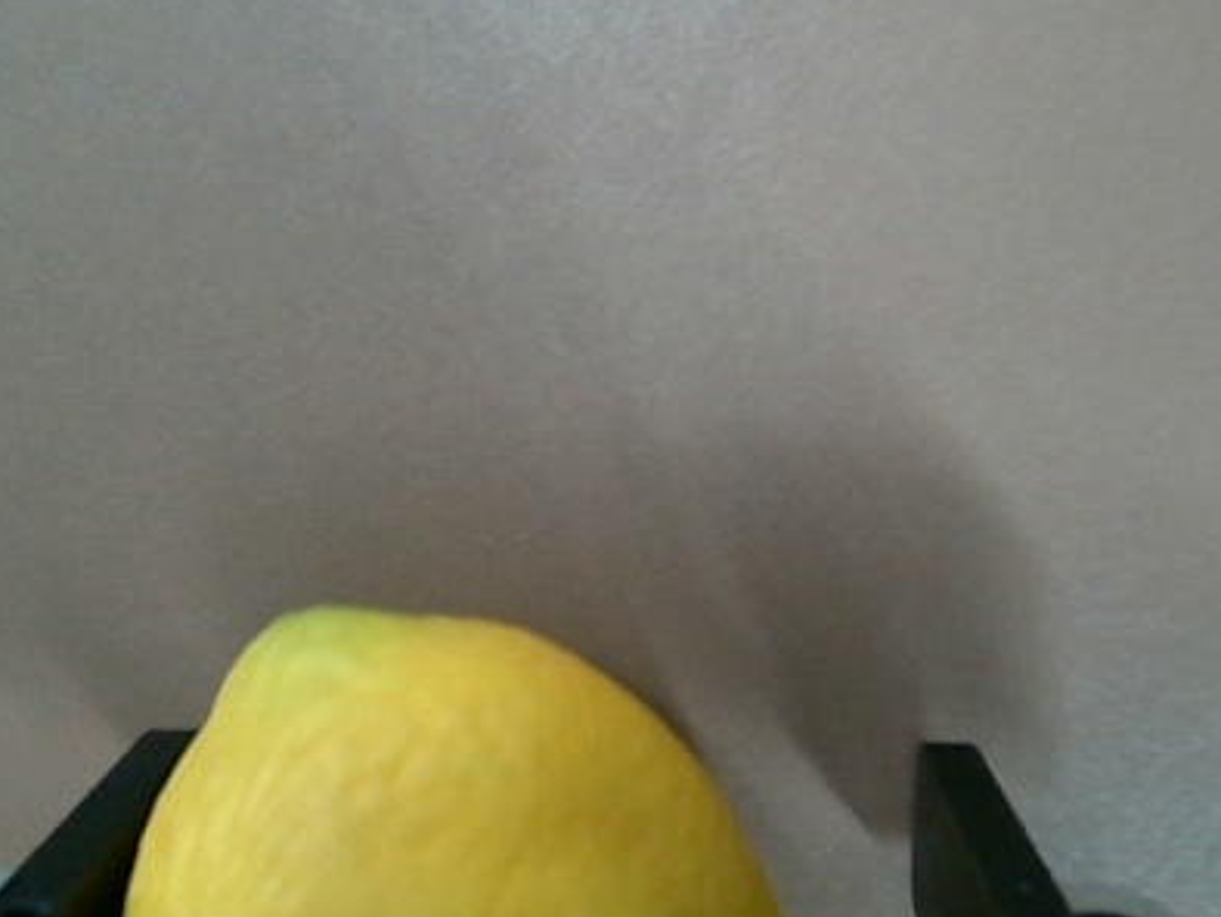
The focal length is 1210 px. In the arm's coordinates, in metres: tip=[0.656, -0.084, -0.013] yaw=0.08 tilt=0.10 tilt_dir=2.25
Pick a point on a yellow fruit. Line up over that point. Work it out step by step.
Yellow fruit: pixel (460, 859)
Going straight down, the gripper lands at: (563, 798)
Gap right in the image ≈ -0.004 m
Gap up in the image ≈ 0.013 m (as if seen from straight overhead; perspective puts the point's pixel below the landing spot)
Image right, in the arm's axes = (cos(yaw), sin(yaw)) = (cos(0.08), sin(0.08)) = (0.997, 0.080)
Image up, in the arm's axes = (-sin(yaw), cos(yaw)) = (-0.080, 0.997)
Move = gap right * image right + gap up * image up = -0.004 * (0.997, 0.080) + 0.013 * (-0.080, 0.997) = (-0.005, 0.013) m
Target = tip + move = (0.656, -0.084) + (-0.005, 0.013) = (0.651, -0.071) m
Length of the move = sqrt((-0.005)^2 + 0.013^2) = 0.014 m
Lined up to begin with (within 0.02 m)? 0.014 < 0.02, so yes
